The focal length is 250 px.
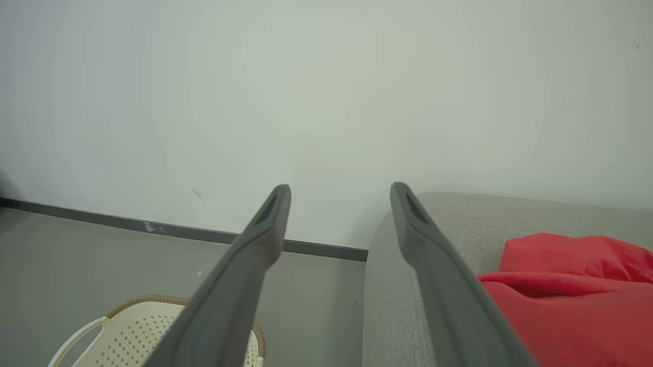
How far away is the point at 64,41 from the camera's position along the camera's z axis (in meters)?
0.475

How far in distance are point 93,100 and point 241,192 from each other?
39.1cm

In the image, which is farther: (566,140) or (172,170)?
(172,170)

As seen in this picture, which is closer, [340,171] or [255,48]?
[255,48]

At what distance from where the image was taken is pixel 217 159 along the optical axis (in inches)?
23.00

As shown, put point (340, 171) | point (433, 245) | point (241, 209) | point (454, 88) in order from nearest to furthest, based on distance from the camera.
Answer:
point (433, 245)
point (454, 88)
point (340, 171)
point (241, 209)

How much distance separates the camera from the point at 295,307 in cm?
59.4

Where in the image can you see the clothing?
(571, 296)

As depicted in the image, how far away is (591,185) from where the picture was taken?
1.549 feet

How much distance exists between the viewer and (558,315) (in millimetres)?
131

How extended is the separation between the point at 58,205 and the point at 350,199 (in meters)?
0.978

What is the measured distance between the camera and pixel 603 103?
0.392 meters

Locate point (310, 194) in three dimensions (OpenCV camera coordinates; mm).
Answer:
(-41, 33, 602)

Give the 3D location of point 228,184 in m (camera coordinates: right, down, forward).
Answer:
(-0.248, 0.008, 0.621)

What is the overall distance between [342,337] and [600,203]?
23.83 inches

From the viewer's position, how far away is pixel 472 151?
47.9 cm

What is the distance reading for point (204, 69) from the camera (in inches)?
18.51

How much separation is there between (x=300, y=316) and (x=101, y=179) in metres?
0.670
